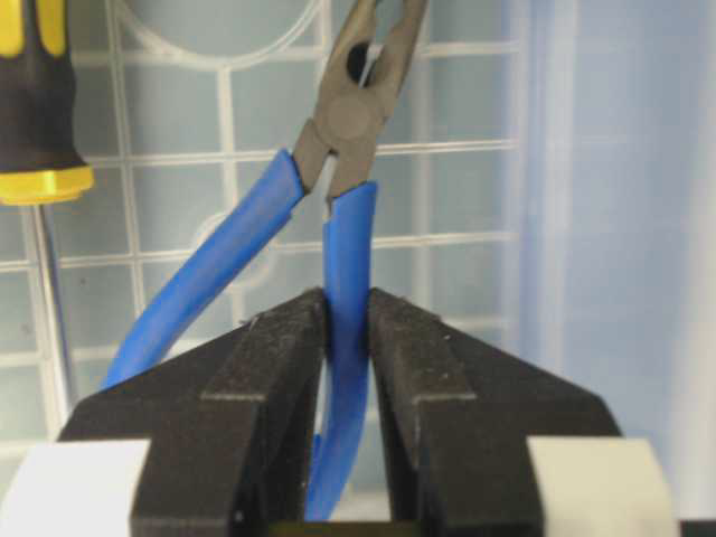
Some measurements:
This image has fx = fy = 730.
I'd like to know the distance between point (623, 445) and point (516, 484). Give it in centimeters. Straight-line distance, point (623, 445) to point (516, 484): 1.2 cm.
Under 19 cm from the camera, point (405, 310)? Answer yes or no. yes
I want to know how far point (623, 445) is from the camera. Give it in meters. Point (623, 445) is at a depth of 0.078 m.
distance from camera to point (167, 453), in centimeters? Seen from the camera, point (167, 453) lies at a depth of 7.8 cm.
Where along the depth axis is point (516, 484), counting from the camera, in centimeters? The camera is separated from point (516, 484) by 7.7 cm.
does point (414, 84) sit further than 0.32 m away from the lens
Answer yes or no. no
